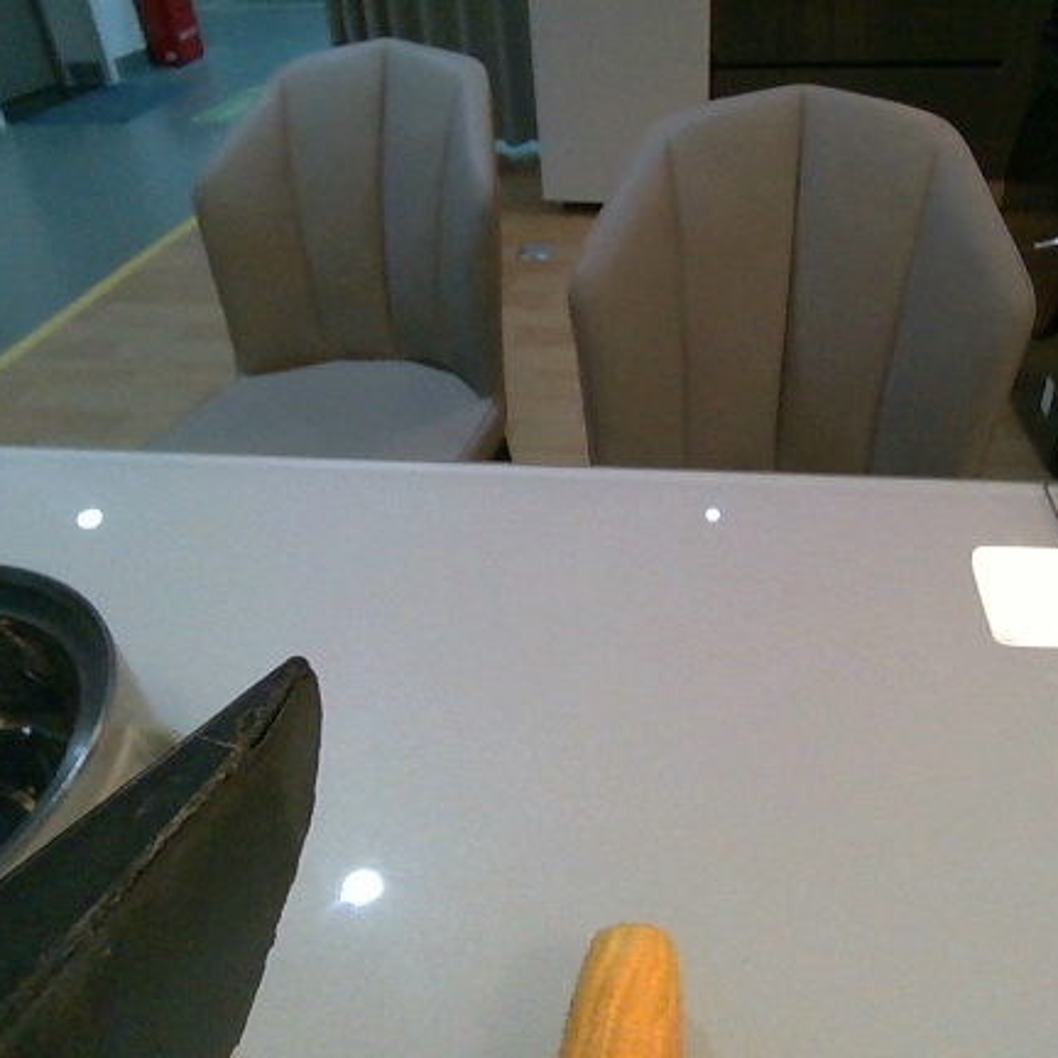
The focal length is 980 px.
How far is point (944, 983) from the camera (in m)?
0.43
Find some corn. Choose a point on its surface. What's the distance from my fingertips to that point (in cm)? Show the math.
Where the fingertips would meet: pixel (716, 701), depth ≈ 10.0 cm
Corn: pixel (628, 1000), depth ≈ 36.4 cm
Forward = object depth - fingertip depth = 36.4 - 10.0 = 26.4 cm
Right of the fingertips ≈ -1.2 cm
Down from the fingertips ≈ 17.2 cm
Distance = √(forward² + right² + down²) = √(26.4² + (-1.2)² + 17.2²) = 31.5 cm
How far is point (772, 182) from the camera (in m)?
1.06
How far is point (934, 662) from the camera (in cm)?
61.0
